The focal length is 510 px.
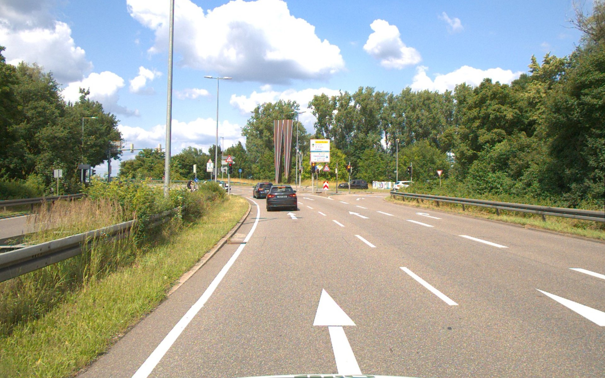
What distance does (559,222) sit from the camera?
58.2 feet

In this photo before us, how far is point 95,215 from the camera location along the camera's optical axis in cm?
861

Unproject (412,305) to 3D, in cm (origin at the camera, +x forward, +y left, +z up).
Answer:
(661, -137, -148)

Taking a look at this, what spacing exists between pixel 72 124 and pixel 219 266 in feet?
132

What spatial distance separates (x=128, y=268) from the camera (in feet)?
26.3

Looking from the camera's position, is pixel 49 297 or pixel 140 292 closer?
pixel 49 297

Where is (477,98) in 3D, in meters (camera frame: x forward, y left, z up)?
(46.10, -15.43, 7.53)

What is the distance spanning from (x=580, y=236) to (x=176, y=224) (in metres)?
12.0

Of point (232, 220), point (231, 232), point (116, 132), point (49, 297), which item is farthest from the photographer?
point (116, 132)

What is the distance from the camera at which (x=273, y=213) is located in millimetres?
26205

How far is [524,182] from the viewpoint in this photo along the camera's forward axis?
87.9 feet

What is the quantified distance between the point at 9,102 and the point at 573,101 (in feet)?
93.8

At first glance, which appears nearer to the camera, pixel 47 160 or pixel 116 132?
pixel 47 160

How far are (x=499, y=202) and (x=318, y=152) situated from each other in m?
36.4

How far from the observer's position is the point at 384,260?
1023 cm

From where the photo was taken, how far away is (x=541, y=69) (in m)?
46.0

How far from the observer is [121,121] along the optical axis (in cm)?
7424

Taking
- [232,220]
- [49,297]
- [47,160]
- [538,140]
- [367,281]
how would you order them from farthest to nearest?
[47,160], [538,140], [232,220], [367,281], [49,297]

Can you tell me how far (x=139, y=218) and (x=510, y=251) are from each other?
826 cm

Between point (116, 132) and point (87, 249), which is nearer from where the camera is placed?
point (87, 249)

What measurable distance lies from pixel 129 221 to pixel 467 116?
140 feet

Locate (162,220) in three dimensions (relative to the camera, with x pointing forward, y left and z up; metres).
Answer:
(12.33, 3.50, -0.80)

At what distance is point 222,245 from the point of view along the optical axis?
1245 centimetres
